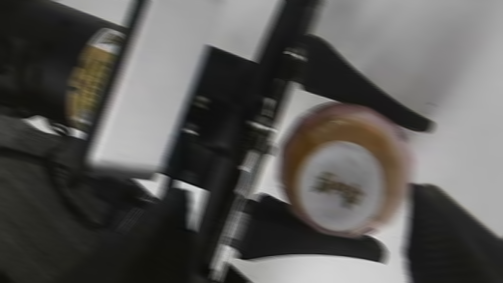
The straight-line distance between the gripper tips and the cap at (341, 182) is 41 millimeters.
